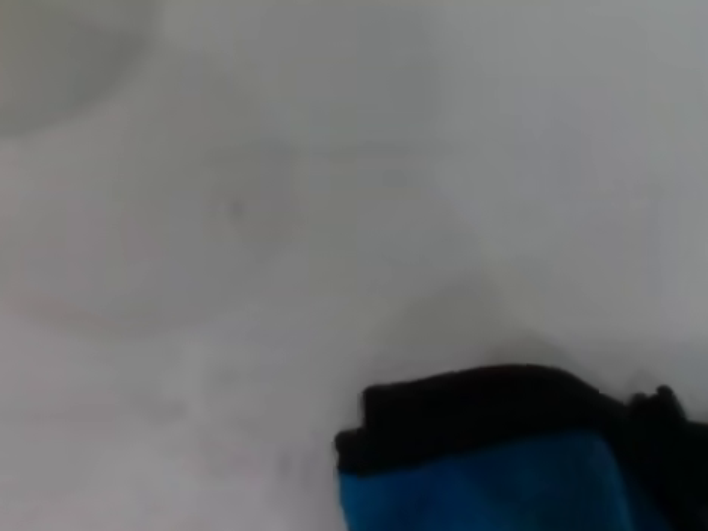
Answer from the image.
**Question:** Straight-line distance, the bare table at (510, 136) to the spot at (195, 29)?
**Answer:** The distance from the bare table at (510, 136) to the spot at (195, 29) is 3.3 inches.

**Question:** What's the depth to the bare table at (510, 136)?
**Answer:** In this image, the depth of the bare table at (510, 136) is roughly 9.3 inches.

**Question:** Is the spot at (297, 233) out past 20 inches from the camera? Yes or no?
**Answer:** no

**Question:** What's the range from the camera to the spot at (195, 29)?
**Answer:** The picture puts the spot at (195, 29) at a depth of 9.2 inches.

**Question:** what's the real distance the spot at (444, 96) to the spot at (256, 17)
**Answer:** The actual distance between the spot at (444, 96) and the spot at (256, 17) is close to 2.1 inches.

**Question:** Straight-line distance, the spot at (192, 403) to the spot at (285, 144)?
**Answer:** Taking depth into account, the spot at (192, 403) and the spot at (285, 144) are 2.6 inches apart.

**Question:** Give me the depth of the spot at (285, 144).
**Answer:** The distance from the camera to the spot at (285, 144) is 8.9 inches.

**Question:** Estimate depth: the spot at (192, 403).
**Answer:** Measured from the camera, the spot at (192, 403) is 8.2 inches away.

